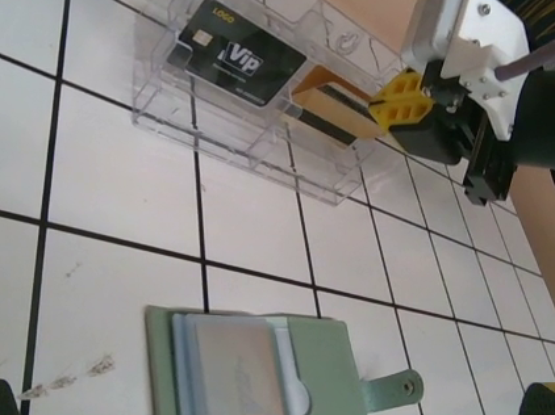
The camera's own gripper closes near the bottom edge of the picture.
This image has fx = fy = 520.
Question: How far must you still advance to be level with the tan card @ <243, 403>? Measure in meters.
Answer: 0.139

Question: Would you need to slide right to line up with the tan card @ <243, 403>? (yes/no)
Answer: No.

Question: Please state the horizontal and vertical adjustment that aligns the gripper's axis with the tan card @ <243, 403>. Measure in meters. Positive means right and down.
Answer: [-0.011, 0.144]

